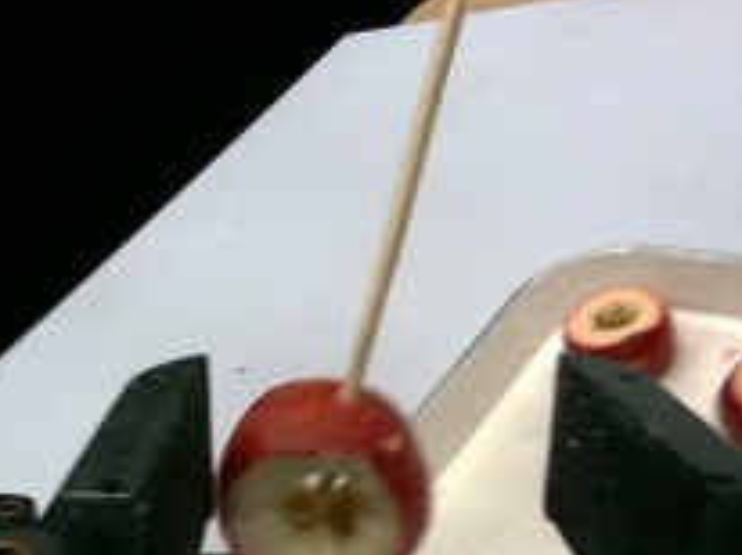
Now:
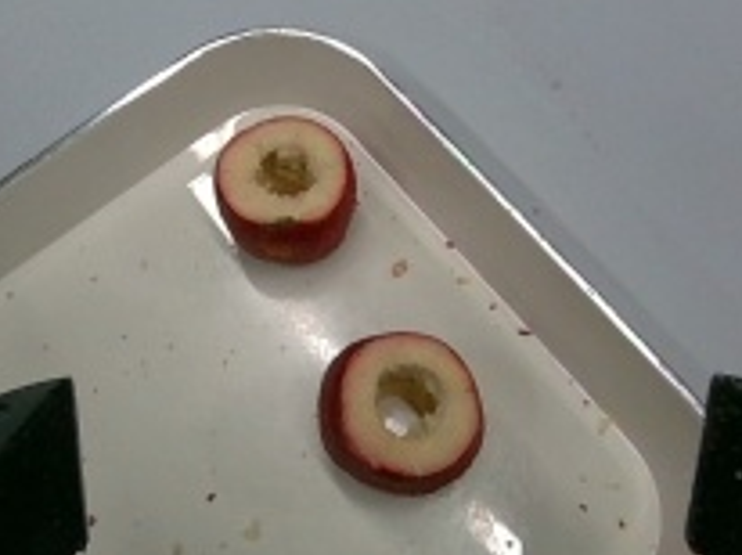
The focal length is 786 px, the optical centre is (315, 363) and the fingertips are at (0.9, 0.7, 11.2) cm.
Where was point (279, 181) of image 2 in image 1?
[610, 324]
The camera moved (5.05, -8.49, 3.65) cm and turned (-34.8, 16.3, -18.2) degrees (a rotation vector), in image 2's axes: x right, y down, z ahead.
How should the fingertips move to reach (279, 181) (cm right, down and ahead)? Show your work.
Match in image 1: (610, 324)
Lens distortion: small
Without the rotation = (610, 324) rotated by (34.8, -16.3, 18.2) degrees = (486, -128)
Shift in y = -128 - 181 = -309 px
Pixels from centre = -128 - 363 = -491 px
Depth = (focal length * move down - pixels from centre * move ahead) / shift = (786 * (-8.49) - (-491) * 3.65) / (-309) = (-6673.14 - (-1792.15)) / (-309) = -4880.99 / (-309) = 15.8 cm
Right of the camera = (x - centre x) * depth / focal length = (279 - 315) * 15.8 / 786 = -0.7 cm
Down from the camera = (y - centre y) * depth / focal length = (181 - 363) * 15.8 / 786 = -3.7 cm
Offset = (right, down, depth) - fingertips = (-0.7, -3.7, 15.8) - (0.9, 0.7, 11.2) = (-1.6, -4.4, 4.6) cm
Would the fingertips close on that exact spot? no
